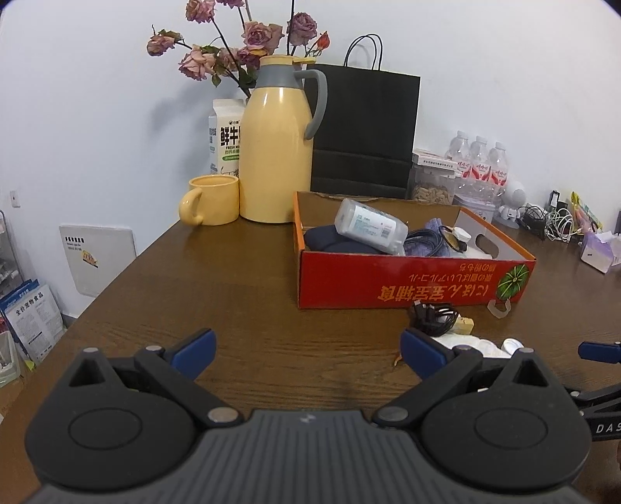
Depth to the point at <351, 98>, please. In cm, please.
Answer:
around 55.8 cm
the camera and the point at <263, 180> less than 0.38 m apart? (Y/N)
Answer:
N
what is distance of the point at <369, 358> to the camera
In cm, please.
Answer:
around 25.5 cm
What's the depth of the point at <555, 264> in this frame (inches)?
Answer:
around 19.2 in
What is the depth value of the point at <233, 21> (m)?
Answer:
around 0.551 m
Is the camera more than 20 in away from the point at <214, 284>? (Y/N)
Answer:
N
